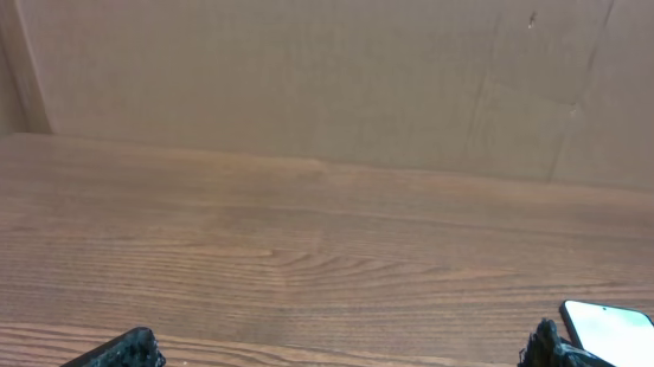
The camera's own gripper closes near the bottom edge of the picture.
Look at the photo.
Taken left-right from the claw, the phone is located 0.226 metres right.
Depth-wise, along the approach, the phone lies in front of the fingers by 0.178 metres.
